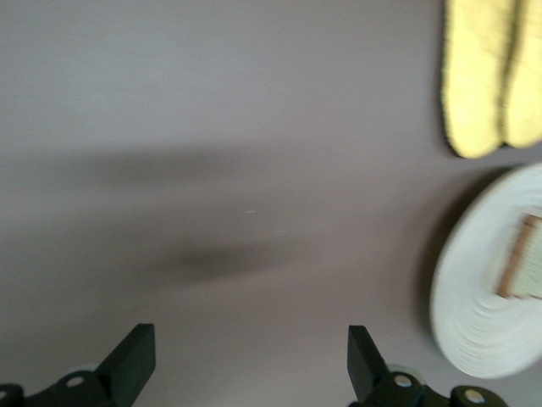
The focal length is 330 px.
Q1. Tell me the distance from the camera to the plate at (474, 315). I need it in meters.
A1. about 0.439 m

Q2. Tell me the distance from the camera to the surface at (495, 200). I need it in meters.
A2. about 0.381 m

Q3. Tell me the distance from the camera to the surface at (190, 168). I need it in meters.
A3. about 0.292 m

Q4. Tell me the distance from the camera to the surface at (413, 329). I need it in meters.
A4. about 0.434 m

